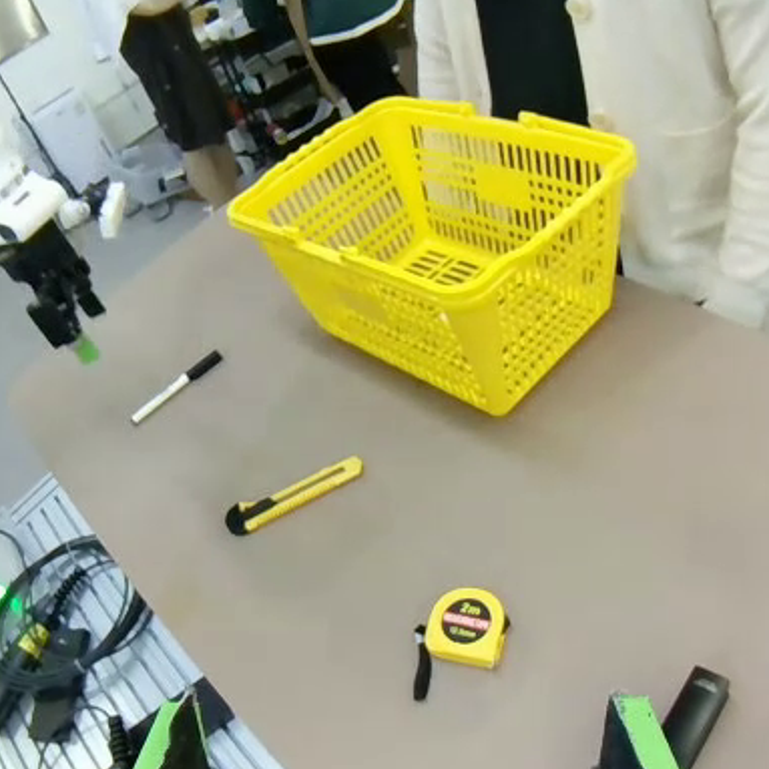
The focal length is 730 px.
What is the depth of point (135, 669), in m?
0.81
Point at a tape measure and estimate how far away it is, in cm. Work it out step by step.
Location: (464, 631)
Opposite edges: (418, 654), (505, 613)
Span in pixels = sqrt((505 - 418)**2 + (654 - 613)**2) = 96 px
Real span ~ 7.6 cm
Depth = focal length * real span / span in pixels = 730 * 7.6 / 96 = 57.8 cm
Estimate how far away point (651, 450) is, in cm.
61.4
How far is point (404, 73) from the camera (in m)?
2.26
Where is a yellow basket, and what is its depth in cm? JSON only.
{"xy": [446, 237], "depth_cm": 85.4}
